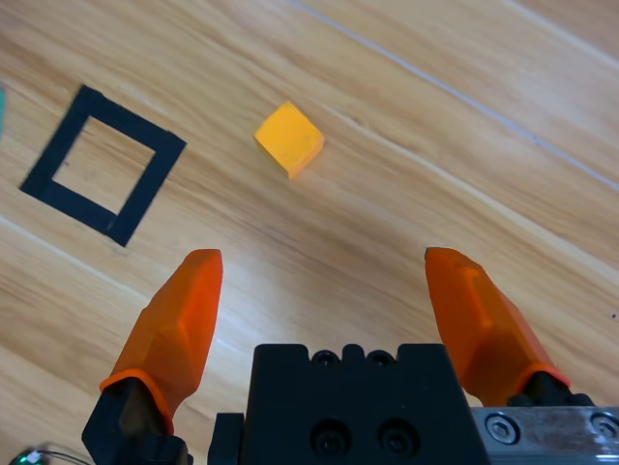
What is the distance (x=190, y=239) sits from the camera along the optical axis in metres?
0.32

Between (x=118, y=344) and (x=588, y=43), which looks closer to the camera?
(x=118, y=344)

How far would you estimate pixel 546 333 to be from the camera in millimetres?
326

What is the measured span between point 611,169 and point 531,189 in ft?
0.25

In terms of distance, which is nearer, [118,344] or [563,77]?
[118,344]

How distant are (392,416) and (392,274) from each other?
258 mm

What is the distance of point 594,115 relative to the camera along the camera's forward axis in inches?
13.11

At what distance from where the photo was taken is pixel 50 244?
313 millimetres

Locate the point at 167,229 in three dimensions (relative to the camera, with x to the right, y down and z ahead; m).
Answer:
(-0.118, -0.010, 0.317)

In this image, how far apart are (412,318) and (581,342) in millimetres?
152

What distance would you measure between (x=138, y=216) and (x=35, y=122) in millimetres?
118

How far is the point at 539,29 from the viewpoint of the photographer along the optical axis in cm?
33.3

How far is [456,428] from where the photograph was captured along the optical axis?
0.224ft

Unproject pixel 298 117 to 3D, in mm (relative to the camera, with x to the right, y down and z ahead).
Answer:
(-8, -92, 285)

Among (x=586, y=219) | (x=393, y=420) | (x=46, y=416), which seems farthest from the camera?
(x=586, y=219)

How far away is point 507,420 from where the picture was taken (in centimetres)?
7.8

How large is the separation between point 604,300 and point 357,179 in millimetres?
241

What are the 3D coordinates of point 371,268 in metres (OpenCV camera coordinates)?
(0.053, 0.024, 0.322)

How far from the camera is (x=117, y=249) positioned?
31.5cm

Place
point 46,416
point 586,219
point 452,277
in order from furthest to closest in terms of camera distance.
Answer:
point 586,219 → point 46,416 → point 452,277

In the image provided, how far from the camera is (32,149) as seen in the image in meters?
0.31

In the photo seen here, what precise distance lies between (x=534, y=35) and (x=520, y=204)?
0.15 meters

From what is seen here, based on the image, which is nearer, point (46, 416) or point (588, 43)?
point (46, 416)
